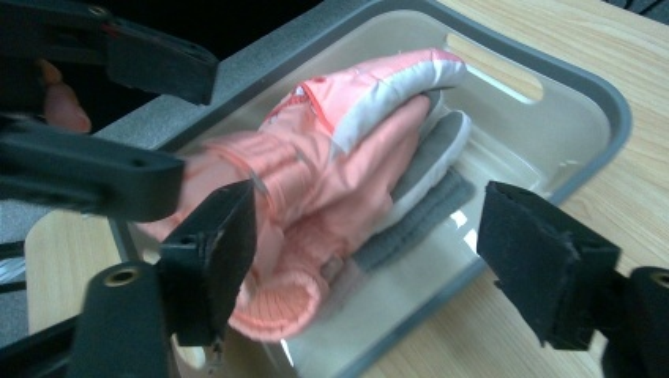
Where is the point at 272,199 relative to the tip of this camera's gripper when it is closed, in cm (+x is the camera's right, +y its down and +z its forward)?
(-3.4, -0.2, 2.7)

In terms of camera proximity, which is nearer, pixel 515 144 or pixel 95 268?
pixel 515 144

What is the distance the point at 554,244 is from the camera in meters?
0.071

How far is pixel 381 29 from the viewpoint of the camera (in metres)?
0.273

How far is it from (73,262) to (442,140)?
33.8 centimetres

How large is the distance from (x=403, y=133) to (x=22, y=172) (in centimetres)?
15.9

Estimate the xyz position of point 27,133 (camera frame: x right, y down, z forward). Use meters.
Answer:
(-0.076, -0.014, 0.084)

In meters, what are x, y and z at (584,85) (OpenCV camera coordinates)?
(0.136, -0.056, 0.184)

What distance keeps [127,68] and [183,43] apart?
2.5cm

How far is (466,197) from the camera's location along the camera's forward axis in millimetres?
251

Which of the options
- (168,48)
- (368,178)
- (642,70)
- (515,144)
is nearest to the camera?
(168,48)

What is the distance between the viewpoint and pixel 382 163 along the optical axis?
0.189m

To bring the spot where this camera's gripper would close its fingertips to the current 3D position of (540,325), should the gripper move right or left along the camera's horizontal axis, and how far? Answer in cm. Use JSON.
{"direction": "right", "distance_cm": 3.7}

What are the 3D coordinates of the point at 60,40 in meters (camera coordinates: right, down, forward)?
(-0.101, -0.055, 0.126)

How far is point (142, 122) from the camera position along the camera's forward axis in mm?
1354

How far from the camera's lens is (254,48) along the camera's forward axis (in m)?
1.455

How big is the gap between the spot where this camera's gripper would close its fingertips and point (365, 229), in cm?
8.5

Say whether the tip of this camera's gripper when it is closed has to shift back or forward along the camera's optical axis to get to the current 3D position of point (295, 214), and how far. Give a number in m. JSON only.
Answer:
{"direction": "forward", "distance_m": 0.042}

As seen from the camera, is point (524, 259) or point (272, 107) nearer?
point (524, 259)

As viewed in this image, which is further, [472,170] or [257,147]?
[472,170]

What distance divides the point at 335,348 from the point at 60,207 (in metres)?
0.180

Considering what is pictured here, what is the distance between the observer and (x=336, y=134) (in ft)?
0.555

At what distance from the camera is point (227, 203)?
83mm

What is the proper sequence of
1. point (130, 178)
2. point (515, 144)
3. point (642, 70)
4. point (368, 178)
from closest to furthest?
point (130, 178) → point (368, 178) → point (515, 144) → point (642, 70)

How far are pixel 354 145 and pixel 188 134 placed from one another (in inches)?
5.25

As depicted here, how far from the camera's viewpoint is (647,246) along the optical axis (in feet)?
0.705

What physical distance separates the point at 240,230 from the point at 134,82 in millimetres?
102
